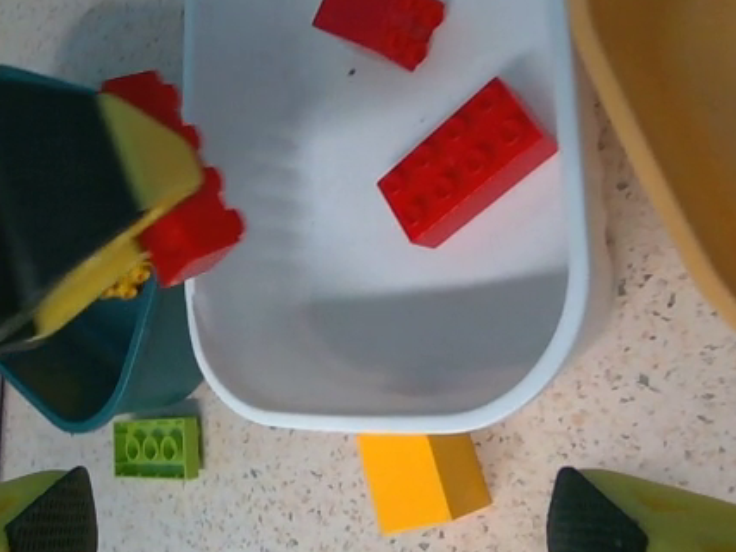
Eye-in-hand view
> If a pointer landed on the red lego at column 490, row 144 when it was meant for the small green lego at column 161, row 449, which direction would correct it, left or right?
left
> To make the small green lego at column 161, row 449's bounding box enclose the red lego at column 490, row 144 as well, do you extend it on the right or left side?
right
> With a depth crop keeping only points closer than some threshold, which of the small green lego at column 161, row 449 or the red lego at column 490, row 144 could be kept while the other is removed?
the red lego
